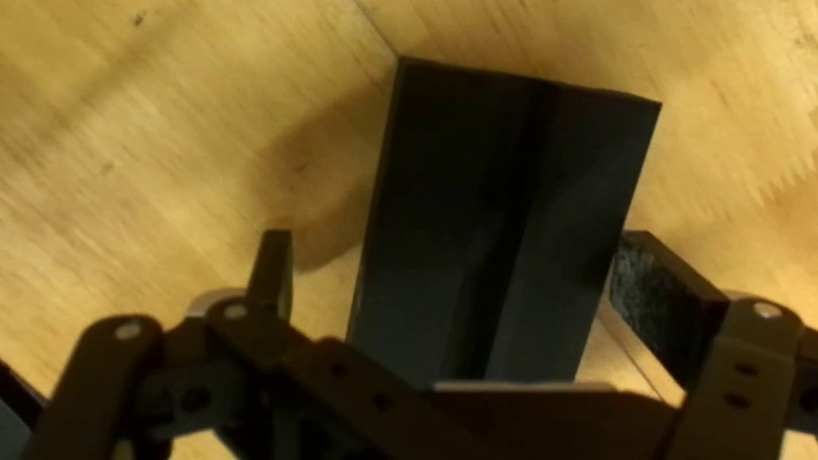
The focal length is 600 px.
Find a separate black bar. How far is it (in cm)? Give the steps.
Position in the image: (512, 161)
Opposite edges: (371, 210), (610, 258)
Size in the image = sqrt((610 - 371)^2 + (258 - 210)^2) = 244 px
Real size: about 6.4 cm
Distance from the camera = focal length * real size / size in the image = 600 * 6.4 / 244 = 15.7 cm
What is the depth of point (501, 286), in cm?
15.5
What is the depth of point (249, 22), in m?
0.15
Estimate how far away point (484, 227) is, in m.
0.15
